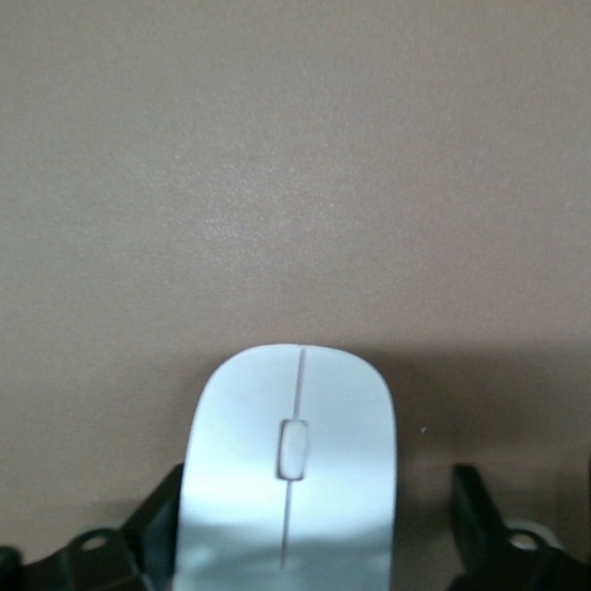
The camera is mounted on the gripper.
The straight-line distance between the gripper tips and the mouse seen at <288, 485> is 4 centimetres.
